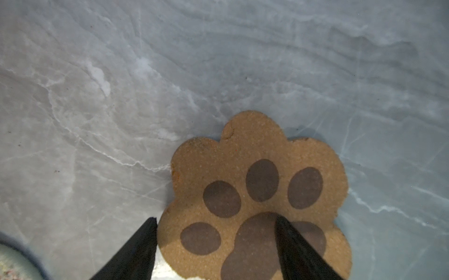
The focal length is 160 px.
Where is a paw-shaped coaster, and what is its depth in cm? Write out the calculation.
Pixel: (262, 145)
Opposite edges: (173, 195), (346, 195)
Size in the image = 346 - 173 = 173 px
Real size: about 10.7 cm
Distance = focal length * real size / size in the image = 160 * 10.7 / 173 = 9.9 cm
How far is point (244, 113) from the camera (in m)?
0.098
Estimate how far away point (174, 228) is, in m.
0.097
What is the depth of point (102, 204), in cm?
10.9
